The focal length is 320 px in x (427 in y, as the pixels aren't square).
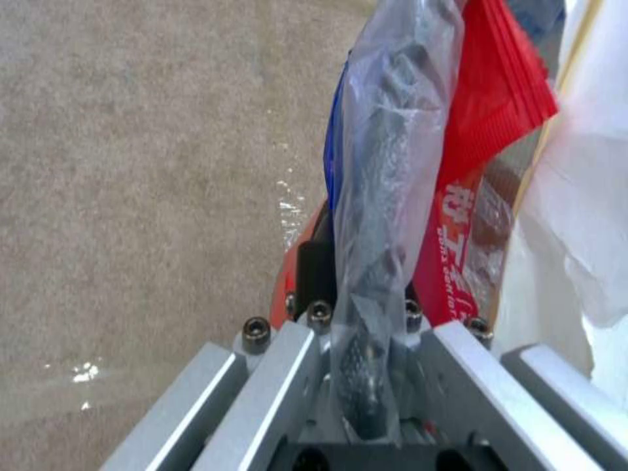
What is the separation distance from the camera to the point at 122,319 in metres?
0.387

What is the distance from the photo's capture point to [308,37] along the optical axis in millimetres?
694

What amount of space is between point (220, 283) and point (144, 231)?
0.389ft

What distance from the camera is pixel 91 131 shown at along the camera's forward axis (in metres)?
0.472

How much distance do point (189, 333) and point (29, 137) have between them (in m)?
0.317

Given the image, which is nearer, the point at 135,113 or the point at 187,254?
the point at 187,254

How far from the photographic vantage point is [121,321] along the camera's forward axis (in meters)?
0.387

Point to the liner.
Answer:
[386,163]

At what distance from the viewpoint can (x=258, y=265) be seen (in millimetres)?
460

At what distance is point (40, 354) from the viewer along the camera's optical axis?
0.353m

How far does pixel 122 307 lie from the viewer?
15.46 inches

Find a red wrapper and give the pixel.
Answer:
[490,112]

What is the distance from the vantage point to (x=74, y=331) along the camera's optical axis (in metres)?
0.370

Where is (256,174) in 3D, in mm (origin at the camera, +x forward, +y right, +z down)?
(520, -93, -75)

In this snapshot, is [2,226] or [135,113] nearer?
[2,226]

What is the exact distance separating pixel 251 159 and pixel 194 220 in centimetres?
12.4

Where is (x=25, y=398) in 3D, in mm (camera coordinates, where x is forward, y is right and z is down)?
(335, -307, 130)

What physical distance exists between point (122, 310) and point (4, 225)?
16.9cm

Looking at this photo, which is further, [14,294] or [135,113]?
[135,113]
